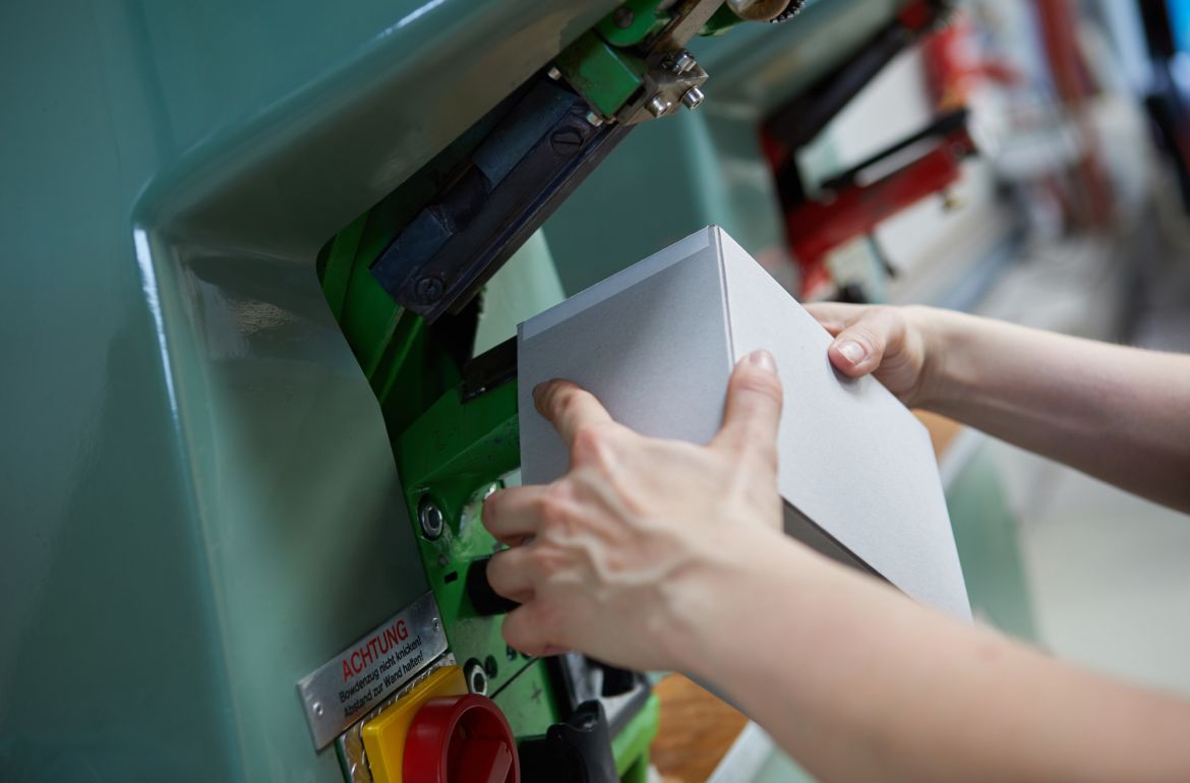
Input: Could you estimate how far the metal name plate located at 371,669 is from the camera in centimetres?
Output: The camera is 90.6 cm from the metal name plate located at 371,669.
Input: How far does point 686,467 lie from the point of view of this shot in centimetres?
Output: Estimated at 79.2 cm.
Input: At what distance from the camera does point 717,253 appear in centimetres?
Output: 89.7 cm or so.
